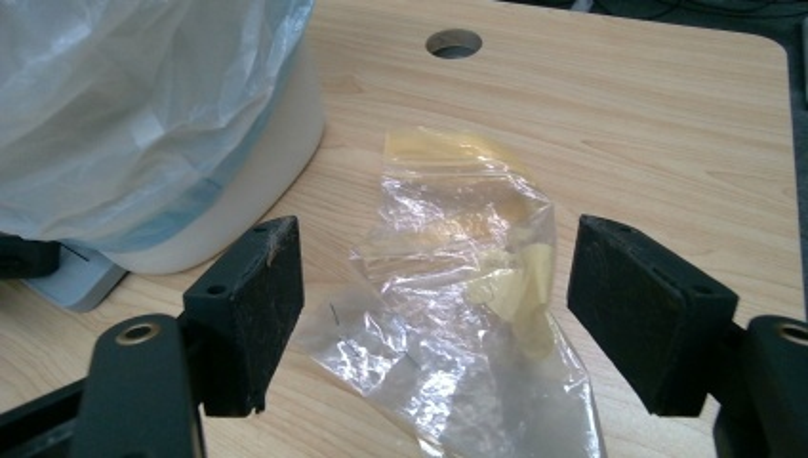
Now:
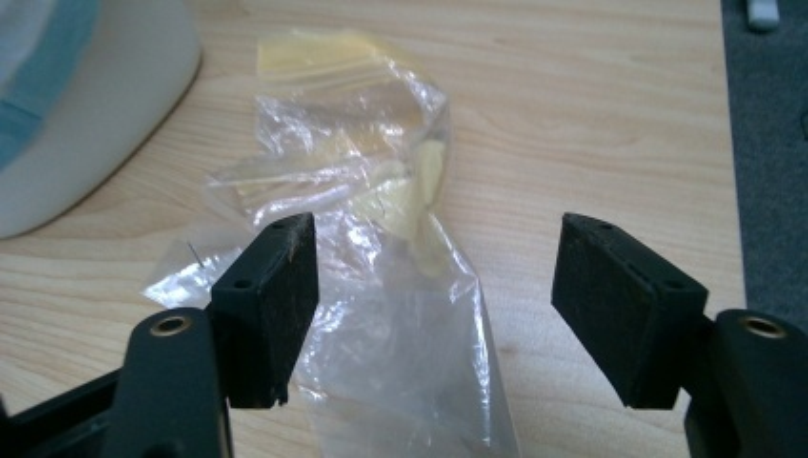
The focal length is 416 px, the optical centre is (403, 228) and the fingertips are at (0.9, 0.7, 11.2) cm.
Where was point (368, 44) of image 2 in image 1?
[484, 146]
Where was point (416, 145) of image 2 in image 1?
[525, 243]
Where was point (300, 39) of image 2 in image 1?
[424, 134]
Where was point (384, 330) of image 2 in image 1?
[491, 399]
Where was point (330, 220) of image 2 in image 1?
[446, 297]
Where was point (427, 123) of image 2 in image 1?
[535, 223]
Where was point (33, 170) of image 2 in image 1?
[205, 225]
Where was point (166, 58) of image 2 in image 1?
[304, 133]
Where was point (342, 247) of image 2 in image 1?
[454, 321]
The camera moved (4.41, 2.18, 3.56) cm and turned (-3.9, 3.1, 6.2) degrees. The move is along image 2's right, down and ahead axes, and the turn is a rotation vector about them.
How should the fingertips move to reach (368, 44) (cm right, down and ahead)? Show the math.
Match in image 1: (484, 146)
Lens distortion: small
Without the rotation = (484, 146) rotated by (3.9, -3.1, -6.2) degrees = (451, 110)
Parallax in x = 451 - 368 = 83 px
Pixels from centre = 451 - 403 = 48 px
Depth = (focal length * move right - pixels from centre * move ahead) / parallax = (416 * 4.41 - 48 * 3.56) / 83 = (1834.56 - 170.88) / 83 = 1663.68 / 83 = 20.0 cm
Right of the camera = (x - centre x) * depth / focal length = (368 - 403) * 20.0 / 416 = -1.7 cm
Down from the camera = (y - centre y) * depth / focal length = (44 - 228) * 20.0 / 416 = -8.8 cm
Offset = (right, down, depth) - fingertips = (-1.7, -8.8, 20.0) - (0.9, 0.7, 11.2) = (-2.6, -9.5, 8.8) cm
Between the fingers? no
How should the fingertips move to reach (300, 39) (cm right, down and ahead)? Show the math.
Match in image 1: (424, 134)
Lens distortion: small
Without the rotation = (424, 134) rotated by (3.9, -3.1, -6.2) degrees = (390, 103)
Parallax in x = 390 - 300 = 90 px
Pixels from centre = 390 - 403 = -13 px
Depth = (focal length * move right - pixels from centre * move ahead) / parallax = (416 * 4.41 - (-13) * 3.56) / 90 = (1834.56 - (-46.28)) / 90 = 1880.84 / 90 = 20.9 cm
Right of the camera = (x - centre x) * depth / focal length = (300 - 403) * 20.9 / 416 = -5.2 cm
Down from the camera = (y - centre y) * depth / focal length = (39 - 228) * 20.9 / 416 = -9.5 cm
Offset = (right, down, depth) - fingertips = (-5.2, -9.5, 20.9) - (0.9, 0.7, 11.2) = (-6.1, -10.2, 9.7) cm
Between the fingers? no
